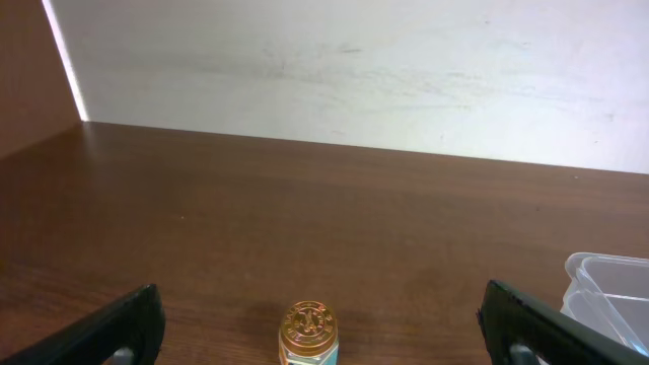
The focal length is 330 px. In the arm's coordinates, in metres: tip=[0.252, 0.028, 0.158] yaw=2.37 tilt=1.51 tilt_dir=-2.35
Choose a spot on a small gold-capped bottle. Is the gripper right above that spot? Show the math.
Small gold-capped bottle: pixel (306, 333)
Going straight down, the gripper lands: below the picture
Error right in the picture: about -0.005 m
Error up in the picture: about 0.076 m
Picture right, in the arm's axes = (cos(yaw), sin(yaw)) = (cos(2.37), sin(2.37)) = (-0.717, 0.697)
Picture up, in the arm's axes = (-sin(yaw), cos(yaw)) = (-0.697, -0.717)
Move = error right * picture right + error up * picture up = -0.005 * (-0.717, 0.697) + 0.076 * (-0.697, -0.717) = (-0.049, -0.058) m
Goal = tip + move = (0.252, 0.028) + (-0.049, -0.058) = (0.203, -0.030) m
Length of the move = sqrt((-0.049)^2 + (-0.058)^2) = 0.076 m
Lined up (within 0.02 m)? 0.076 >= 0.02, so no
